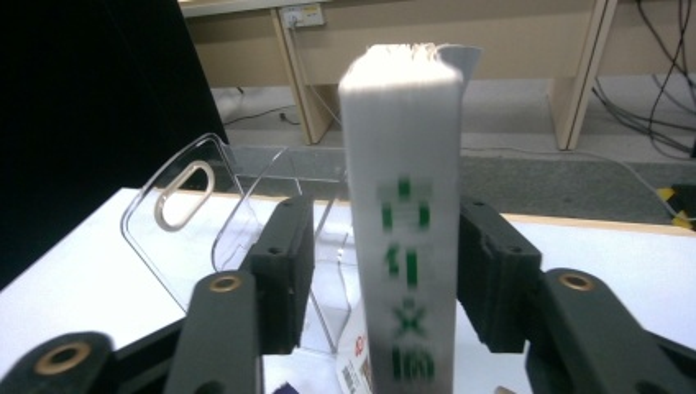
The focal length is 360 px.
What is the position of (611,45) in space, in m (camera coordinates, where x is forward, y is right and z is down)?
(1.232, 0.918, -0.531)

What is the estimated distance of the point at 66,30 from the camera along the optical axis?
1.20 meters

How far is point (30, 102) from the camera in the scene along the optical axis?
1.14 metres

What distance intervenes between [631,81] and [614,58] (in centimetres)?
78.3

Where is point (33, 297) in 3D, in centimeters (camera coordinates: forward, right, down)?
(43.0, -38.0, 12.2)

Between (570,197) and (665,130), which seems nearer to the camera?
(570,197)

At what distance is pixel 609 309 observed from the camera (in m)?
0.06

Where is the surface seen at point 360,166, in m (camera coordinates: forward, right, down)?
(0.064, 0.002, -0.006)

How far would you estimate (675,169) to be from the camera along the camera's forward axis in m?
1.35

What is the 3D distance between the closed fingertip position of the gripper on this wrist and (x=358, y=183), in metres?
0.05

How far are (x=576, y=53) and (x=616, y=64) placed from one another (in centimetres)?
14.0

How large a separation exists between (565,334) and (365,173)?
4.2 cm

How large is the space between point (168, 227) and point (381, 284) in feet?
0.99

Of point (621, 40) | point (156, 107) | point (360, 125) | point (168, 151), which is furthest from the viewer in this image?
point (168, 151)

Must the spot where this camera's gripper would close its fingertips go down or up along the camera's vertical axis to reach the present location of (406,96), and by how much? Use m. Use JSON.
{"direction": "up", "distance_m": 0.023}

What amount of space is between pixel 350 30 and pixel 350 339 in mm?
1385

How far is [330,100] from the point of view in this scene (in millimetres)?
1921

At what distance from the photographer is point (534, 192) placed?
137.1 cm

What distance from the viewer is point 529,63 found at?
1.34m

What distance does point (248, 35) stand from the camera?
5.202 ft

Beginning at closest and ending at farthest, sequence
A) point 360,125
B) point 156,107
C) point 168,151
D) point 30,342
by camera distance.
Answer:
point 360,125 < point 30,342 < point 156,107 < point 168,151

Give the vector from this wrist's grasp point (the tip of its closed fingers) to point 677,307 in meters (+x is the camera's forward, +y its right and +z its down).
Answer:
(0.187, 0.269, 0.086)

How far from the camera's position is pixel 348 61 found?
154.4 cm

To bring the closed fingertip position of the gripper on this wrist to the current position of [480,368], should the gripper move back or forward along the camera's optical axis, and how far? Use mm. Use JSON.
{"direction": "forward", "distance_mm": 174}

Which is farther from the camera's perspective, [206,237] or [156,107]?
[156,107]

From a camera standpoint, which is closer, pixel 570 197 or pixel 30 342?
pixel 30 342

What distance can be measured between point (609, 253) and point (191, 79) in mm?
1413
